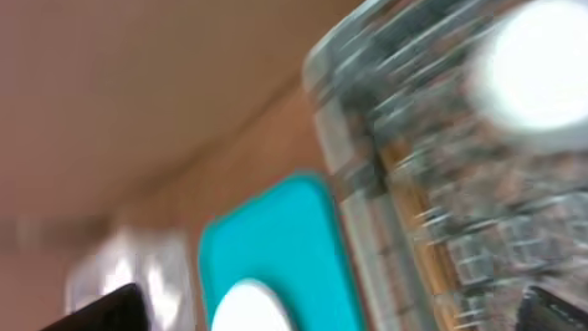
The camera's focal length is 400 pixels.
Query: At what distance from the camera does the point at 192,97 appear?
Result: Its depth is about 56.5 cm.
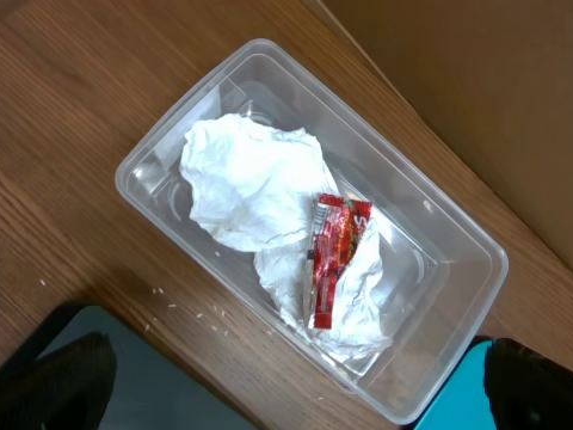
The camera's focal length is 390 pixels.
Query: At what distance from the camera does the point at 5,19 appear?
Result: Its depth is about 40.7 cm.
